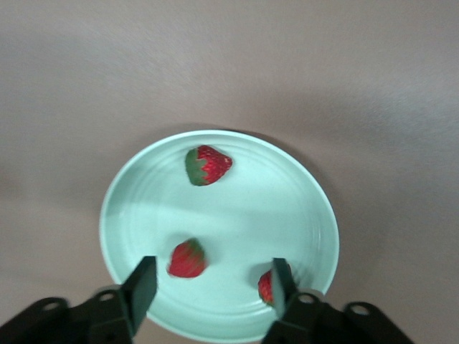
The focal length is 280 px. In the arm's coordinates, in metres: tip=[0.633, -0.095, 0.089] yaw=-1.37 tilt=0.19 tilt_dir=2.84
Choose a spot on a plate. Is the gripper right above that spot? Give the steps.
Plate: at (237, 215)
Going straight down, the gripper lands at: (228, 220)
Gap right in the picture: about 0.007 m
Gap up in the picture: about 0.005 m
Picture right, in the arm's axes = (cos(yaw), sin(yaw)) = (cos(-1.37), sin(-1.37)) = (0.199, -0.980)
Picture up, in the arm's axes = (-sin(yaw), cos(yaw)) = (0.980, 0.199)
Move = gap right * picture right + gap up * picture up = 0.007 * (0.199, -0.980) + 0.005 * (0.980, 0.199) = (0.006, -0.006) m
New position = tip + move = (0.633, -0.095) + (0.006, -0.006) = (0.639, -0.101) m
Length of the move = sqrt(0.006^2 + (-0.006)^2) = 0.008 m
Lined up (within 0.02 m)? 0.008 < 0.02, so yes
